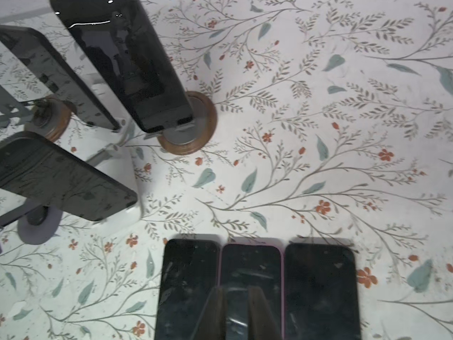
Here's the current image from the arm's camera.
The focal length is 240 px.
Tell me the up/down offset of the outer dark-cased phone @ (97, 7) relative to the end effector's line of sight in the wrist image. Use mm.
Up 107 mm.
How far ahead of the fingertips is the outer dark-cased phone @ (97, 7), measured along the gripper's pointing direction? Use mm.
About 172 mm.
Quick sanity check: is the black-cased phone @ (190, 256) closer than 90 mm to the end effector tips?
No.
Does the outer dark-cased phone @ (97, 7) lie left or right of the jaws?
Left.
